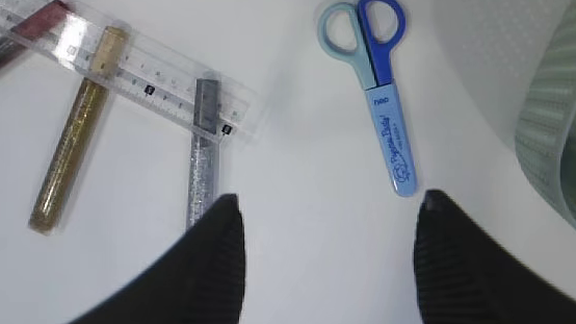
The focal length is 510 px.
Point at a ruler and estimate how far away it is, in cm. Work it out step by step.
Location: (157, 77)
Opposite edges: (108, 88), (136, 31)
Size in pixels = sqrt((136 - 108)**2 + (88 - 31)**2) = 64 px
Actual size ~ 3.8 cm
Distance from the camera = focal length * actual size / size in pixels = 510 * 3.8 / 64 = 30.3 cm
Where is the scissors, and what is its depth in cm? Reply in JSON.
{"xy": [369, 58], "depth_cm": 30.4}
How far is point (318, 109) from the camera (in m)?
0.310
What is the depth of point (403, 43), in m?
0.308
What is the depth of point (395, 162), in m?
0.305
